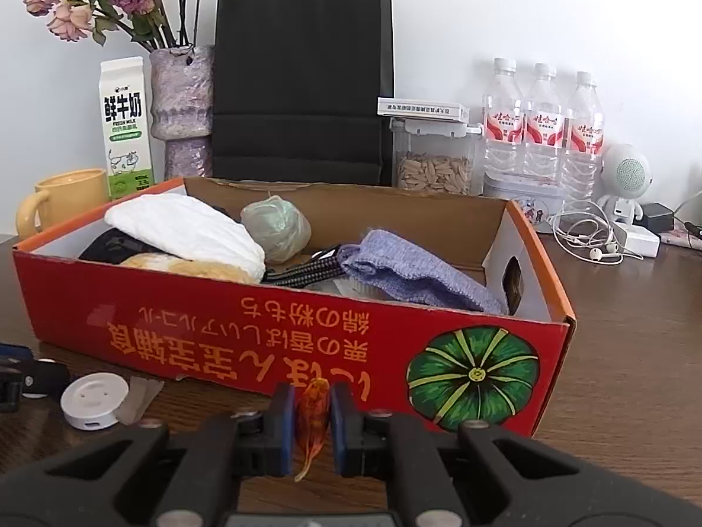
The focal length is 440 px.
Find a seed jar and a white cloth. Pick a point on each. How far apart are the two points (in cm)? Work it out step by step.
Seed jar: pixel (435, 163), depth ≈ 53.9 cm
White cloth: pixel (186, 232), depth ≈ 28.6 cm
Difference in the image plane ≈ 27.3 cm
Depth difference = 53.9 - 28.6 = 25.3 cm
Distance = √(difference in the image plane² + depth difference²) = √(27.3² + 25.3²) = 37.2 cm
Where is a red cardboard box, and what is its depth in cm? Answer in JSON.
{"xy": [252, 341], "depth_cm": 21.0}
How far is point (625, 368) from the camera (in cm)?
24.6
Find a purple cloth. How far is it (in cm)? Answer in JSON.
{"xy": [417, 267], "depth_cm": 23.4}
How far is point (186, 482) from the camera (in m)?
0.066
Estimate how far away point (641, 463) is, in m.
0.169
